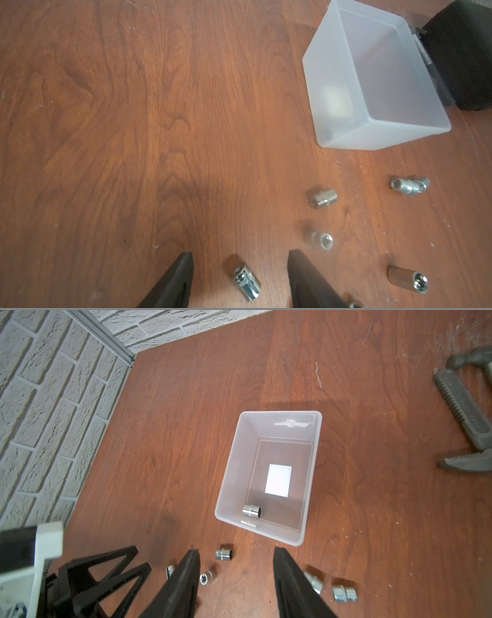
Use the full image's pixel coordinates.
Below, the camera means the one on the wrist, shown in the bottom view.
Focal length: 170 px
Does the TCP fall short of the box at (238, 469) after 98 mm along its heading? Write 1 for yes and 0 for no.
1

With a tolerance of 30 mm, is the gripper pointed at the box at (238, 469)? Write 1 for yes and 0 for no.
0

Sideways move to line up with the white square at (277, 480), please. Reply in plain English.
Laterally, the white square at (277, 480) lies away from the gripper tips by 62 mm right.

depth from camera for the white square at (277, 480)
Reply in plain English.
The distance between the camera and the white square at (277, 480) comes out to 273 mm.

